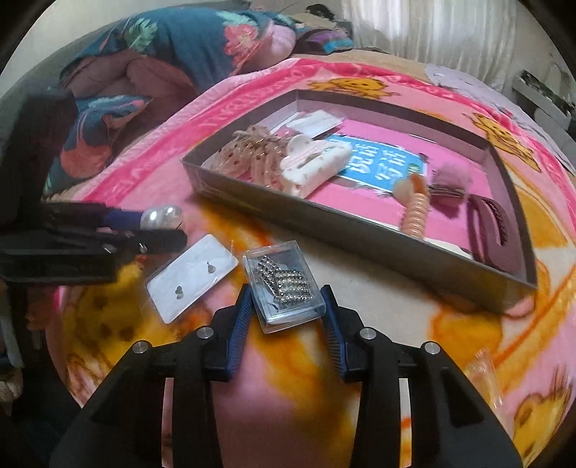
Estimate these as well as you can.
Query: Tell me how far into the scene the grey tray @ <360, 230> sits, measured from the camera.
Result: 12.0 cm
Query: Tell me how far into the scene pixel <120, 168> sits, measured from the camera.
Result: 28.3 cm
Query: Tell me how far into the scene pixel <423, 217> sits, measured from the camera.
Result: 13.6 cm
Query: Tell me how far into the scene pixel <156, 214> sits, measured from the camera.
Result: 13.6 cm
